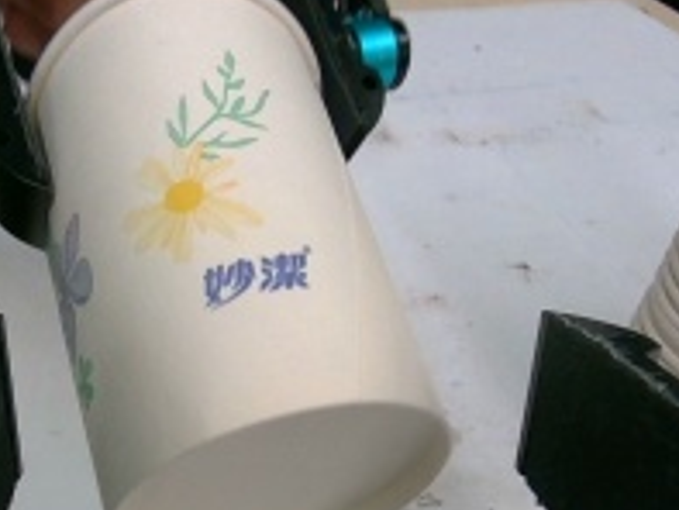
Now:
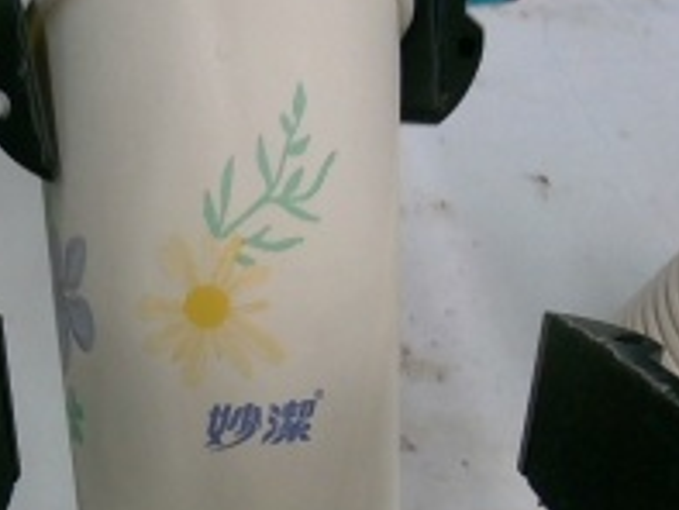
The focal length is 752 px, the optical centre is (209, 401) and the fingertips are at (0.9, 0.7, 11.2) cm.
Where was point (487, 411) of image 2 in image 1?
[506, 463]
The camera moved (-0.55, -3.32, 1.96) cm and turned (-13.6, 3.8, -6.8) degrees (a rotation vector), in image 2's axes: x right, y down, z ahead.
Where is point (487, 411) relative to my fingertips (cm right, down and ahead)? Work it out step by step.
In image 1: (506, 463)
Lens distortion: small
Corrected for the turn = (506, 463) rotated by (13.6, -3.8, 6.8) degrees = (452, 316)
Disparity in y = 316 − 411 = -95 px
Pixels from centre = 316 − 401 = -85 px
Depth = (focal length × move down − pixels from centre × move ahead) / disparity = (752 × (-3.32) − (-85) × 1.96) / (-95) = (-2496.64 − (-166.6)) / (-95) = -2330.04 / (-95) = 24.5 cm
Right of the camera = (x − centre x) × depth / focal length = (487 − 209) × 24.5 / 752 = 9.1 cm
Down from the camera = (y − centre y) × depth / focal length = (411 − 401) × 24.5 / 752 = 0.3 cm
From the fingertips = (right, down, depth) − fingertips = (9.1, 0.3, 24.5) − (0.9, 0.7, 11.2) = (8.2, -0.4, 13.3) cm
Between the fingers? no
